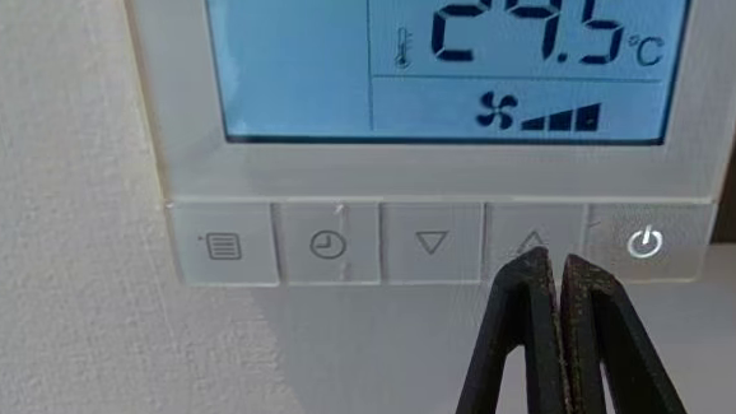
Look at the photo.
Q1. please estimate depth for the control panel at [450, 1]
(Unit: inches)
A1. Around 4.4 in.

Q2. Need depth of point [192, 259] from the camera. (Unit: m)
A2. Around 0.130 m.

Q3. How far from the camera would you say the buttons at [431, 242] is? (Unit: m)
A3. Around 0.128 m.

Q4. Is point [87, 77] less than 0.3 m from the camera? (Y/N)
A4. Y.

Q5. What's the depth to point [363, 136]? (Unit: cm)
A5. Around 12.1 cm.

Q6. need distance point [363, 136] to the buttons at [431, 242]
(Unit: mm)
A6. Around 20 mm.

